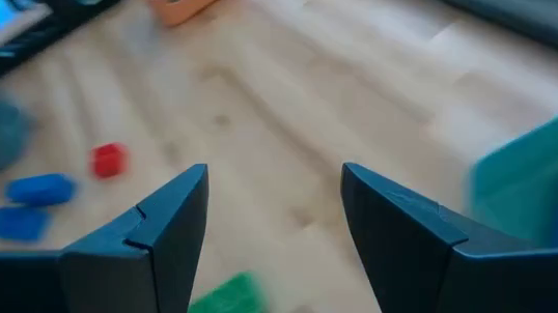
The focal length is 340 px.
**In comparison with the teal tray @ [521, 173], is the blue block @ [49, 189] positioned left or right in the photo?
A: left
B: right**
A

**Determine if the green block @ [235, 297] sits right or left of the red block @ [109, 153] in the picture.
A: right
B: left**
A

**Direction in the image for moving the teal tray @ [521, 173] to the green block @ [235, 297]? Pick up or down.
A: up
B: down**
B

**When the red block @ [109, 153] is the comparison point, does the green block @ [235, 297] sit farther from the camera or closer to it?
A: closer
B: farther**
A

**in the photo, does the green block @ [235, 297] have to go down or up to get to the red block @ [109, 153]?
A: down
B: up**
B

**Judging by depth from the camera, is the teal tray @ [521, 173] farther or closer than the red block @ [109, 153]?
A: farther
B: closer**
B

